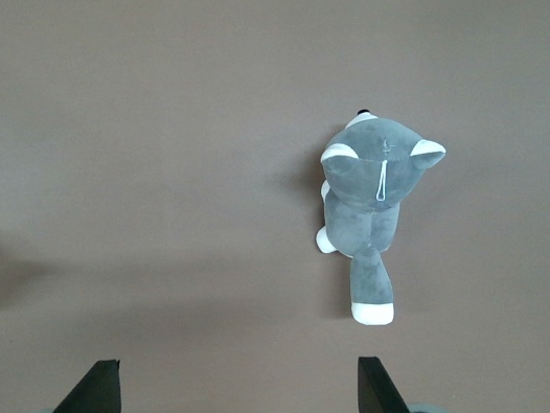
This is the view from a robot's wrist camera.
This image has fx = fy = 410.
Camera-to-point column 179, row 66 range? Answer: 59.8 centimeters
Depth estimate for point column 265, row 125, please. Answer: 60.6 centimeters
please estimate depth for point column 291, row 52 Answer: 60.5 centimeters
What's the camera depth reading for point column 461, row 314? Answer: 62.5 centimeters
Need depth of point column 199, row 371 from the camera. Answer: 60.9 centimeters
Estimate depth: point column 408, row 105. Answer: 61.5 centimeters
